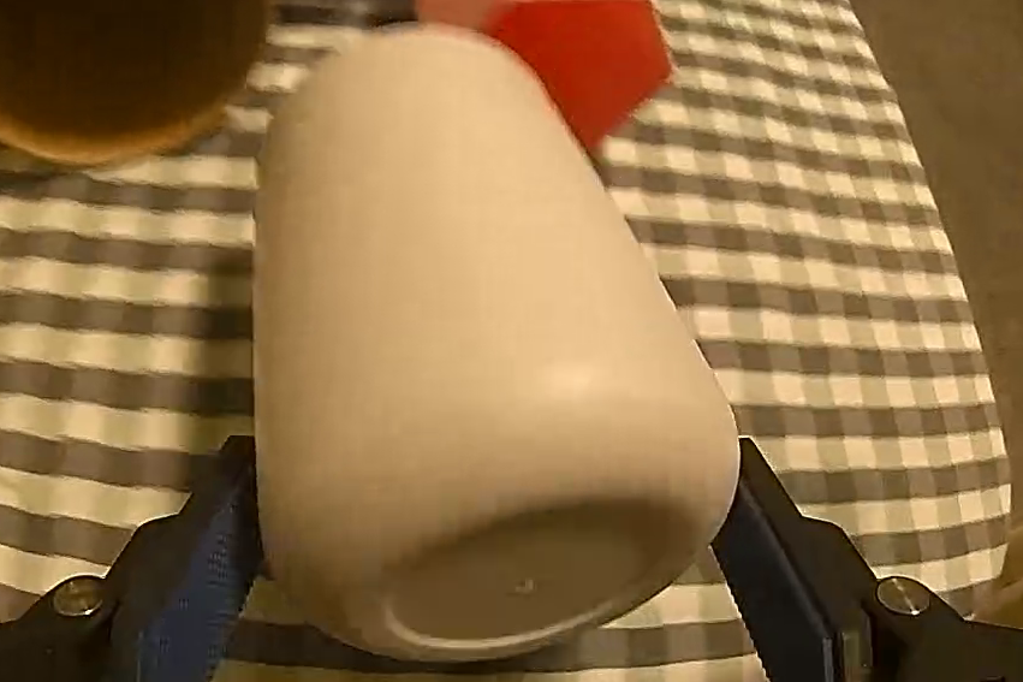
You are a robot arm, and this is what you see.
Tell me which of the bench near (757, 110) and the white cup is more distant from the lens. Return JSON.
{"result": "bench"}
how wide the white cup is? Report lengths in mm. Return JSON.
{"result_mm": 61}
Measure the bench to the white cup near (469, 326), straight line. Report lengths in mm. Return JSON.
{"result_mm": 194}
